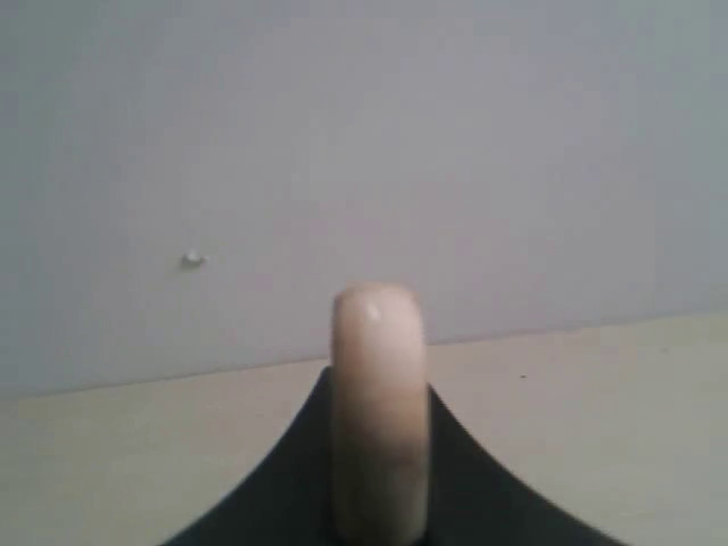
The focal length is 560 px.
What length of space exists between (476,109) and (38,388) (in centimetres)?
52.9

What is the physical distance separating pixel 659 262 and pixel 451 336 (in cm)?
19.1

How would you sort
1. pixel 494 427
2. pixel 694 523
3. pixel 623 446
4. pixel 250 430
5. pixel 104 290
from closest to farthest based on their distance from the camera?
pixel 694 523 < pixel 623 446 < pixel 494 427 < pixel 250 430 < pixel 104 290

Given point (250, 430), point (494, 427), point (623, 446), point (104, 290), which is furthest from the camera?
point (104, 290)

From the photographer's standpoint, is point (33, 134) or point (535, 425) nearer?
point (535, 425)

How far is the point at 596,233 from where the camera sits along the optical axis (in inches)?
18.88

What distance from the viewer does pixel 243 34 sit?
43.6 cm

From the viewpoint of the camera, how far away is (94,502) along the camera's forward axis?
44.4 cm

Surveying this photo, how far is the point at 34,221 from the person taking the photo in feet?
1.701

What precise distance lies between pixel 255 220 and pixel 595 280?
1.003ft

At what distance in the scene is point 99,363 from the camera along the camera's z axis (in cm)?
58.1

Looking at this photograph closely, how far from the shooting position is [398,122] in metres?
0.455

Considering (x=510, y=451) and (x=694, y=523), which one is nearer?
(x=694, y=523)

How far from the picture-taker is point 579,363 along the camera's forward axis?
1.544 ft

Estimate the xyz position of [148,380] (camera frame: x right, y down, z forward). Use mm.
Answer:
(-221, 134, 585)

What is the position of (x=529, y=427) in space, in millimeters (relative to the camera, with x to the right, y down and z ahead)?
(124, 130, 416)

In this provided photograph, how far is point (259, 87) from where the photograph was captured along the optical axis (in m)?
0.452

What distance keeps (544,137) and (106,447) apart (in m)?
0.462

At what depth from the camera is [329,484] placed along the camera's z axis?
75 millimetres

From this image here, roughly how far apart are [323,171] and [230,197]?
0.286 feet

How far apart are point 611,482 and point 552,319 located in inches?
7.08

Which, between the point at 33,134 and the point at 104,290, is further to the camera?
the point at 104,290

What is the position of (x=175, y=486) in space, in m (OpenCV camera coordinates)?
(-0.145, 0.183, 0.440)
